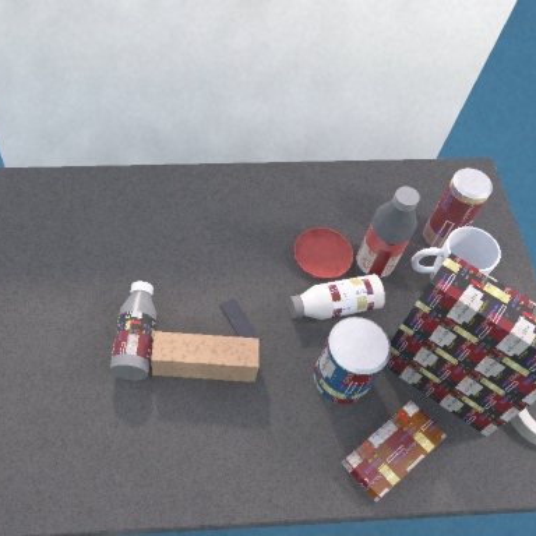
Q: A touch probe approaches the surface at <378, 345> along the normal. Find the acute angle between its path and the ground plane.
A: 90°
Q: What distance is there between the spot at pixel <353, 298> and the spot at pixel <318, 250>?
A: 11 cm
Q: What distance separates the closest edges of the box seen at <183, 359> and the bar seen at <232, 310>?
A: 1 cm
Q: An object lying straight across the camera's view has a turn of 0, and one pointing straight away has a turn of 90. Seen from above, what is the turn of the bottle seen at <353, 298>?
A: 16°
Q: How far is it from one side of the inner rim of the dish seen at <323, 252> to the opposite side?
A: 8 cm
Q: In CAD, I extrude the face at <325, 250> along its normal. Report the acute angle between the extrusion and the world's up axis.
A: 0°
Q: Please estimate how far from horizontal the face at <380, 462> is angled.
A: 0°
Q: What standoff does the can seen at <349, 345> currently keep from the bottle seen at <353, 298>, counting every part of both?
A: 4 cm
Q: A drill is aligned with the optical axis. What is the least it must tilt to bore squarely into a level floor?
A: 32°
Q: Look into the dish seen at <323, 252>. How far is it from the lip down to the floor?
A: 1 cm
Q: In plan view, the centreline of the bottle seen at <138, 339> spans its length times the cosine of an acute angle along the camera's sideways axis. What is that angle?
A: 88°
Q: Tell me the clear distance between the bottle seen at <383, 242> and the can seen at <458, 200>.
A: 7 cm
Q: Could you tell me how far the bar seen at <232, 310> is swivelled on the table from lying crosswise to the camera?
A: 59°
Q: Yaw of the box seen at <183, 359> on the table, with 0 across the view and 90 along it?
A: 0°
